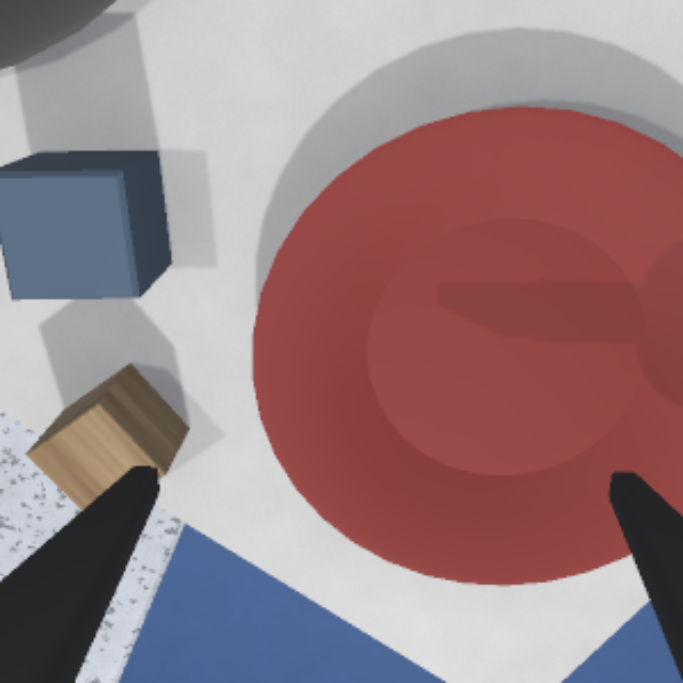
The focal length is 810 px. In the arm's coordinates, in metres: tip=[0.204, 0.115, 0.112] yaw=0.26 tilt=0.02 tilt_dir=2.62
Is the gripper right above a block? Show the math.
Block: pixel (81, 225)
Spot straight below the gripper: (395, 276)
Offset right in the image ≈ -0.091 m
Offset up in the image ≈ 0.024 m
Image right, in the arm's axes = (cos(yaw), sin(yaw)) = (cos(0.26), sin(0.26)) = (0.966, 0.257)
Image up, in the arm's axes = (-sin(yaw), cos(yaw)) = (-0.257, 0.966)
Move = offset right × image right + offset up × image up = -0.091 × (0.966, 0.257) + 0.024 × (-0.257, 0.966) = (-0.094, 0.000) m
New position = tip + move = (0.204, 0.115) + (-0.094, 0.000) = (0.110, 0.115) m
Length of the move = √((-0.094)² + 0.000²) = 0.094 m
Lined up (within 0.02 m)? 0.094 ≥ 0.02, so no
